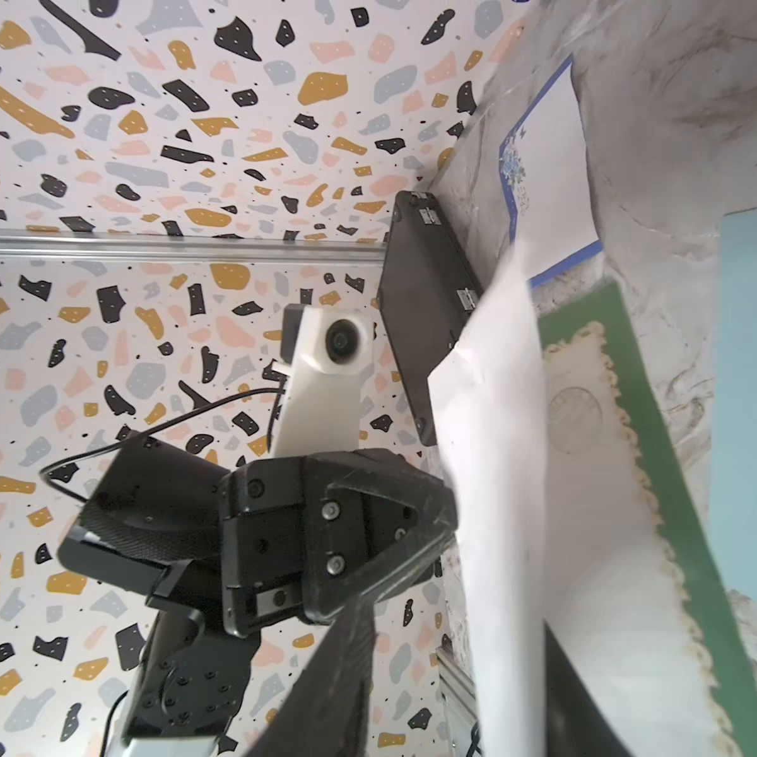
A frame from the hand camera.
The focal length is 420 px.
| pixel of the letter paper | (598, 458) |
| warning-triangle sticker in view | nope |
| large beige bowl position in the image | large beige bowl not found |
